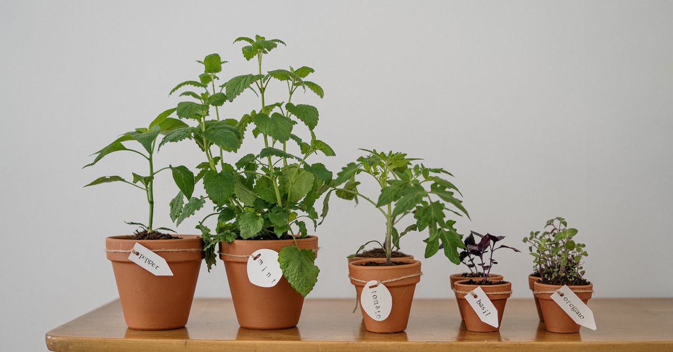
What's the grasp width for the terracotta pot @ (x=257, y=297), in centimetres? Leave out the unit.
12.0
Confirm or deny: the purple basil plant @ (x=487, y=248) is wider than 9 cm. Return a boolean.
False
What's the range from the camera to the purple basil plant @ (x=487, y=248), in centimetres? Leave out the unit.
116.6
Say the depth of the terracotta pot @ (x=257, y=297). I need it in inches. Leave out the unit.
42.0
